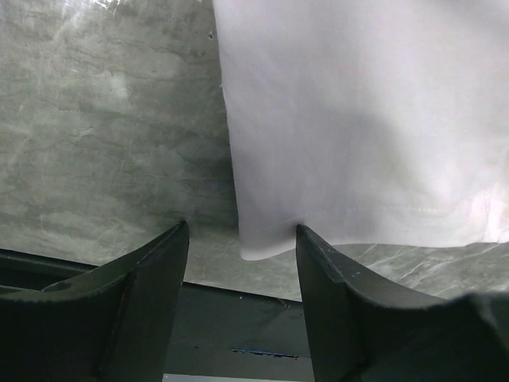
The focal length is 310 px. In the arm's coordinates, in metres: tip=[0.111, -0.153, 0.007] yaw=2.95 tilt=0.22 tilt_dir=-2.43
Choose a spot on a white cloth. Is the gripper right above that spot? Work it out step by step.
White cloth: pixel (368, 105)
Spot straight below the gripper: (240, 229)
Error right in the picture ≈ 0.047 m
Error up in the picture ≈ 0.062 m
Picture right, in the arm's axes = (cos(yaw), sin(yaw)) = (cos(2.95), sin(2.95)) = (-0.982, 0.190)
Picture up, in the arm's axes = (-sin(yaw), cos(yaw)) = (-0.190, -0.982)
Move = error right × picture right + error up × picture up = 0.047 × (-0.982, 0.190) + 0.062 × (-0.190, -0.982) = (-0.058, -0.052) m
Goal = tip + move = (0.111, -0.153) + (-0.058, -0.052) = (0.053, -0.205) m
Length of the move = √((-0.058)² + (-0.052)²) = 0.078 m
Lined up (within 0.02 m)? 0.078 ≥ 0.02, so no
